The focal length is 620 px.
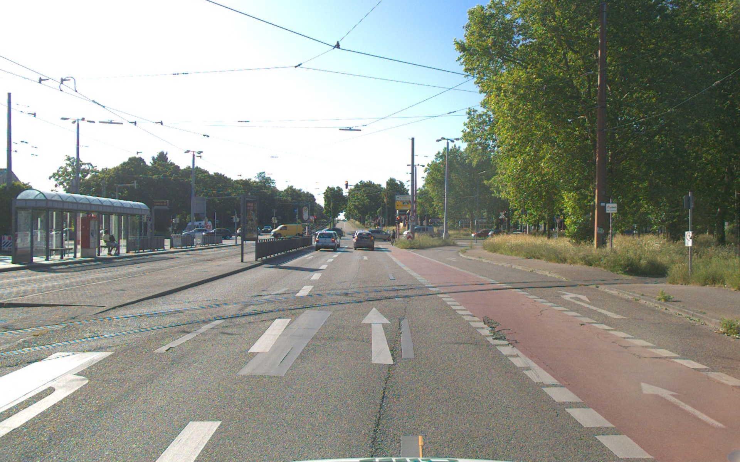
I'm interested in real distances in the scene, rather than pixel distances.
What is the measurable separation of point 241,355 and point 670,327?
6.94 m

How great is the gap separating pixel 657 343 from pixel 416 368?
3.87 metres

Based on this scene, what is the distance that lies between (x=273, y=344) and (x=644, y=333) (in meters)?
5.63

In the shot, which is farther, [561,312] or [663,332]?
[561,312]

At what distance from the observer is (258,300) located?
13.0 metres

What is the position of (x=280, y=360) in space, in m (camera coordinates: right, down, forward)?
(-1.11, 1.47, 7.21)

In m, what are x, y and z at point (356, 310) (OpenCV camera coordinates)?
(-0.37, 1.47, 11.56)

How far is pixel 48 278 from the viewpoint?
61.5 feet

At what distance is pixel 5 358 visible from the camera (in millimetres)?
7132

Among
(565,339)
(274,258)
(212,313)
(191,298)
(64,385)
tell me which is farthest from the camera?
(274,258)

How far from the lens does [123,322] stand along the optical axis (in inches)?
388

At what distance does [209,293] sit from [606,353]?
31.8 feet

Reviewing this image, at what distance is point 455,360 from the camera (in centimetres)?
744

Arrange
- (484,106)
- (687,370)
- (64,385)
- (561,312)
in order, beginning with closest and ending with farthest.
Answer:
(64,385), (687,370), (561,312), (484,106)

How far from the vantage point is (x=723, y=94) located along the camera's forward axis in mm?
33918

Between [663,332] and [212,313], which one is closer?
[663,332]

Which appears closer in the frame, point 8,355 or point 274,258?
point 8,355

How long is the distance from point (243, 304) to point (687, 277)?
12.7 metres

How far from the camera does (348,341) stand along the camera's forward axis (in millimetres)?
8524

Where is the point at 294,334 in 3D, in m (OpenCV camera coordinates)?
(-1.16, 1.47, 8.90)

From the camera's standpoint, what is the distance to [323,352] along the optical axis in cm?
769

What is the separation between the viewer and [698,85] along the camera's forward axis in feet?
94.6

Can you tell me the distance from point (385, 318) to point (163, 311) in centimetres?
406
